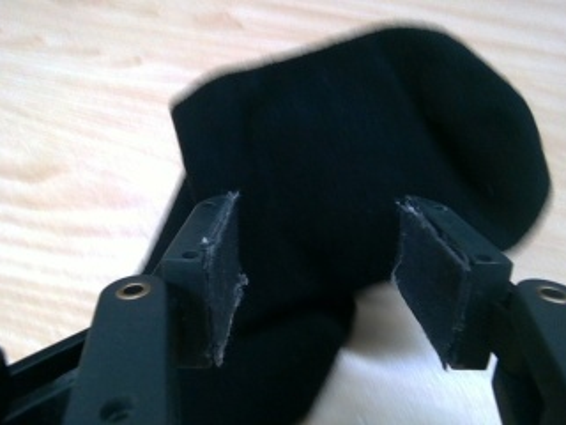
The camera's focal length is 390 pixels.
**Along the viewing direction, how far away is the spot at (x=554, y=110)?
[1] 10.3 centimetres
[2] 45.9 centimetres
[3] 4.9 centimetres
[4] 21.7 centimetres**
4

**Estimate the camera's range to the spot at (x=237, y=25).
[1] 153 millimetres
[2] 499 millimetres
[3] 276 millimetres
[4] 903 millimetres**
3

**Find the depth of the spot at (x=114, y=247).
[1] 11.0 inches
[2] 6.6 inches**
2

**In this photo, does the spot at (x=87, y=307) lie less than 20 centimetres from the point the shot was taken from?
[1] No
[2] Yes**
2

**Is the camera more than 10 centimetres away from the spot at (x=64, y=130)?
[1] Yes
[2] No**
1

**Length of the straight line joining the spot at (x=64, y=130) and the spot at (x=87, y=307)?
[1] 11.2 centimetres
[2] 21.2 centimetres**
1

